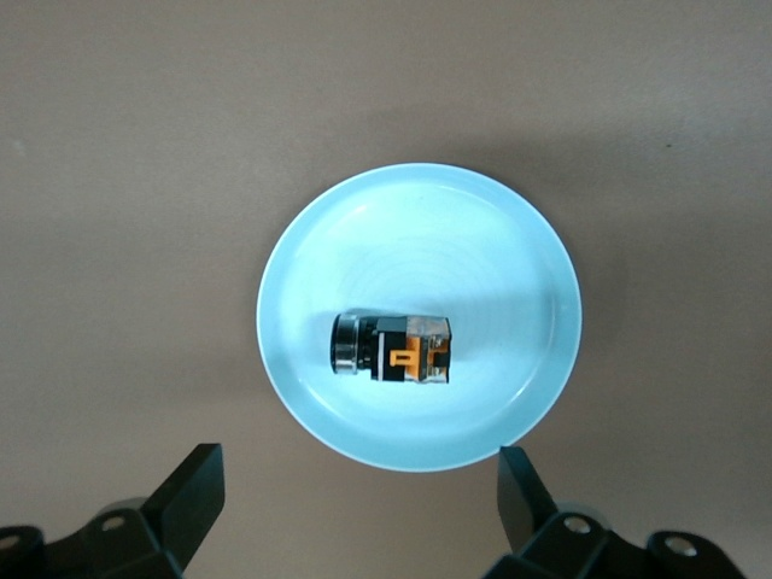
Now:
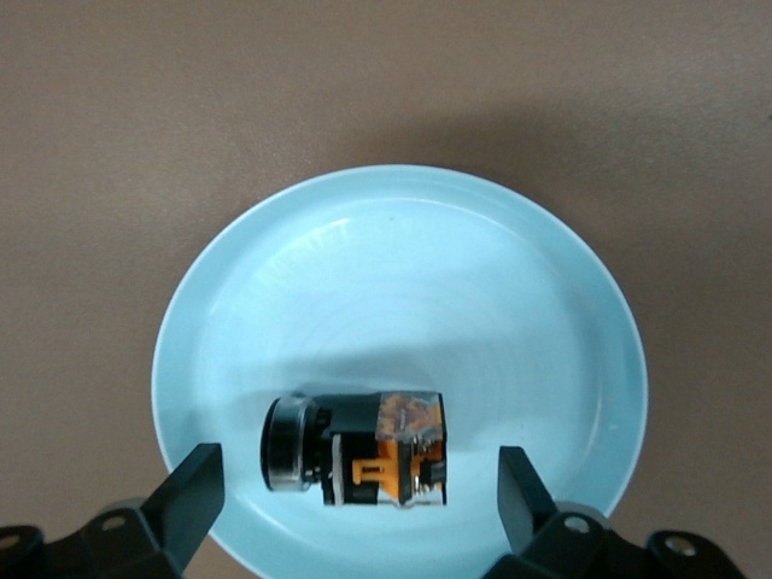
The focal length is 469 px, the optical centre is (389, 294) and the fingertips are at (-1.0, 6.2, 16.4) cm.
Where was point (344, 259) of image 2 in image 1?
[388, 224]
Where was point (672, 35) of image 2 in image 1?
[607, 90]
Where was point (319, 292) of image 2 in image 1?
[369, 245]
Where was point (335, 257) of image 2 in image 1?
[382, 222]
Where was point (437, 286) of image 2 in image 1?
[449, 245]
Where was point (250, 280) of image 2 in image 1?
[324, 235]
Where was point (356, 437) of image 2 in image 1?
[393, 335]
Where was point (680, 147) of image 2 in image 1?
[611, 162]
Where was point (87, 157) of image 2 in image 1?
[221, 146]
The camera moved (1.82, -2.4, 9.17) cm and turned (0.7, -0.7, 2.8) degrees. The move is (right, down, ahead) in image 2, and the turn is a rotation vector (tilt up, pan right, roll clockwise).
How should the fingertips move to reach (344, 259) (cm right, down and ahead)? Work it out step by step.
Same point in image 1: (388, 224)
Lens distortion: small
With the camera's turn undone = (388, 224) rotated by (-0.7, 0.7, -2.8) degrees = (390, 230)
Shift in x = 390 - 344 = 46 px
Pixels from centre = 390 - 389 = 1 px
Depth = (focal length * move right - pixels from centre * move ahead) / shift = (469 * 1.82 - 1 * 9.17) / 46 = (853.58 - 9.17) / 46 = 844.41 / 46 = 18.4 cm
Right of the camera = (x - centre x) * depth / focal length = (344 - 389) * 18.4 / 469 = -1.8 cm
Down from the camera = (y - centre y) * depth / focal length = (259 - 294) * 18.4 / 469 = -1.4 cm
From the fingertips = (right, down, depth) - fingertips = (-1.8, -1.4, 18.4) - (-1.0, 6.2, 16.4) = (-0.8, -7.6, 2.0) cm
Between the fingers? no
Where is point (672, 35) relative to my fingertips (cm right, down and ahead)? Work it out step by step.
Same point in image 1: (607, 90)
Lens distortion: small
With the camera's turn undone = (607, 90) rotated by (-0.7, 0.7, -2.8) degrees = (603, 85)
Shift in x = 603 - 672 = -69 px
Pixels from centre = 603 - 389 = 214 px
Depth = (focal length * move right - pixels from centre * move ahead) / shift = (469 * 1.82 - 214 * 9.17) / (-69) = (853.58 - 1962.38) / (-69) = -1108.8 / (-69) = 16.1 cm
Right of the camera = (x - centre x) * depth / focal length = (672 - 389) * 16.1 / 469 = 9.7 cm
Down from the camera = (y - centre y) * depth / focal length = (35 - 294) * 16.1 / 469 = -8.9 cm
From the fingertips = (right, down, depth) - fingertips = (9.7, -8.9, 16.1) - (-1.0, 6.2, 16.4) = (10.7, -15.1, -0.3) cm
Between the fingers? no
